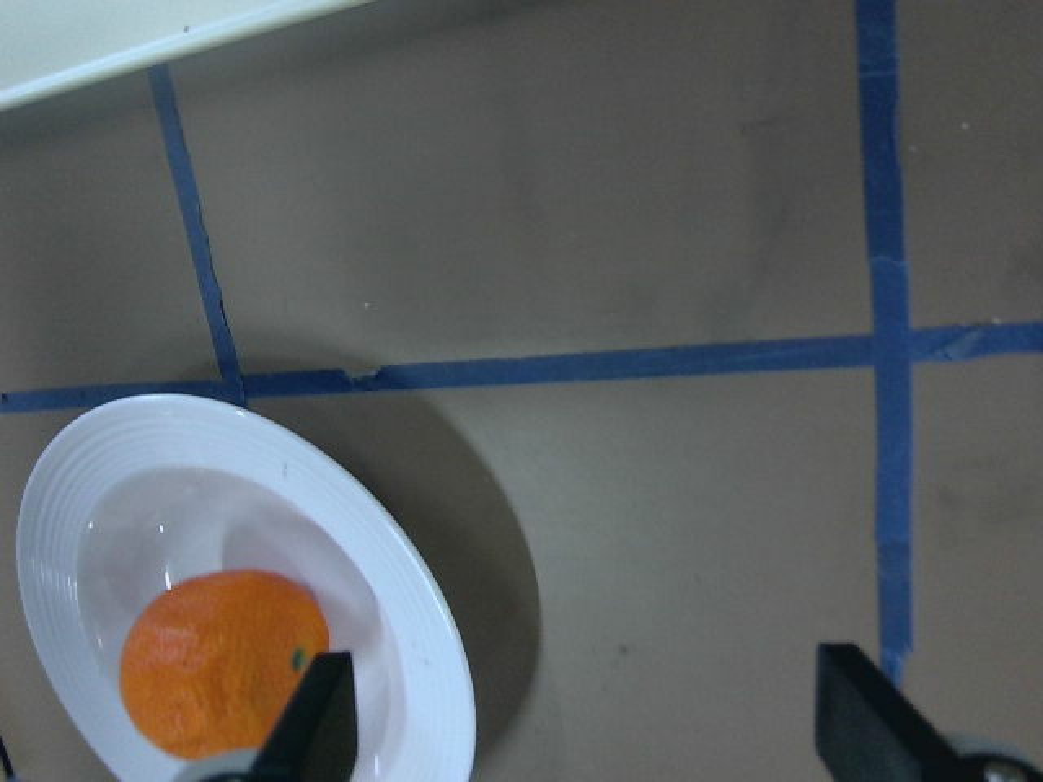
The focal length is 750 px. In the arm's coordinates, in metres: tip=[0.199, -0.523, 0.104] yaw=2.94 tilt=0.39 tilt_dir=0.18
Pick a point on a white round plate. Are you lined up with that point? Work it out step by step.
White round plate: pixel (160, 489)
Spot straight below the gripper: (672, 490)
Error right in the image ≈ -0.208 m
Error up in the image ≈ -0.016 m
Image right, in the arm's axes = (cos(yaw), sin(yaw)) = (cos(2.94), sin(2.94)) = (-0.980, 0.200)
Image up, in the arm's axes = (-sin(yaw), cos(yaw)) = (-0.200, -0.980)
Move = error right × image right + error up × image up = -0.208 × (-0.980, 0.200) + (-0.016) × (-0.200, -0.980) = (0.207, -0.026) m
New position = tip + move = (0.199, -0.523) + (0.207, -0.026) = (0.406, -0.549) m
Distance to move = √(0.207² + (-0.026)²) = 0.209 m
Lined up (within 0.02 m)? 0.209 ≥ 0.02, so no
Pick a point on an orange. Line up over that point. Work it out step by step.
Orange: pixel (219, 650)
Spot straight below the gripper: (672, 490)
Error right in the image ≈ -0.154 m
Error up in the image ≈ -0.060 m
Image right, in the arm's axes = (cos(yaw), sin(yaw)) = (cos(2.94), sin(2.94)) = (-0.980, 0.200)
Image up, in the arm's axes = (-sin(yaw), cos(yaw)) = (-0.200, -0.980)
Move = error right × image right + error up × image up = -0.154 × (-0.980, 0.200) + (-0.060) × (-0.200, -0.980) = (0.163, 0.028) m
New position = tip + move = (0.199, -0.523) + (0.163, 0.028) = (0.362, -0.495) m
Distance to move = √(0.163² + 0.028²) = 0.165 m
Lined up to begin with (within 0.02 m)? 0.165 ≥ 0.02, so no
